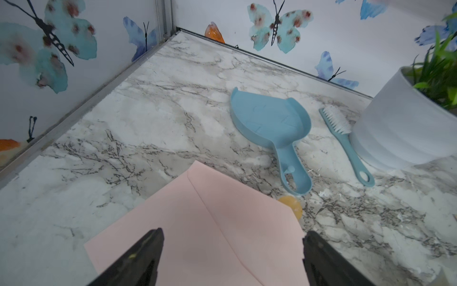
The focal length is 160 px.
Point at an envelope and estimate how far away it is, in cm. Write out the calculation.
Position in the image: (234, 235)
Endpoints: (112, 223), (298, 223)
Size in pixels = 298 - 112 = 186 px
True size ≈ 20.0 cm
Depth = focal length * true size / size in pixels = 160 * 20.0 / 186 = 17.2 cm
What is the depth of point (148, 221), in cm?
16.2
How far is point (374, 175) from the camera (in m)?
0.261
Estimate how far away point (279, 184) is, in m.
0.216
